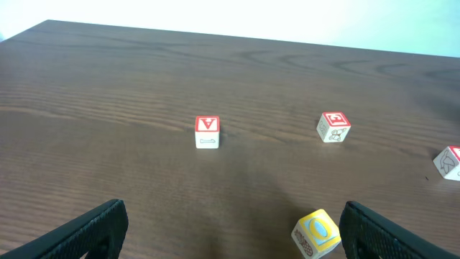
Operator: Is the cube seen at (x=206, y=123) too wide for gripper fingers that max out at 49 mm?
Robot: no
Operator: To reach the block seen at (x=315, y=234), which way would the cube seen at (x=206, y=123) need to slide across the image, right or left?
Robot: right
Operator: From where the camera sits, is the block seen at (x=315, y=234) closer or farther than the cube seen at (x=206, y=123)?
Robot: closer
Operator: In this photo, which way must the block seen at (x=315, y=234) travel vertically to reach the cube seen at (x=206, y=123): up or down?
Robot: up
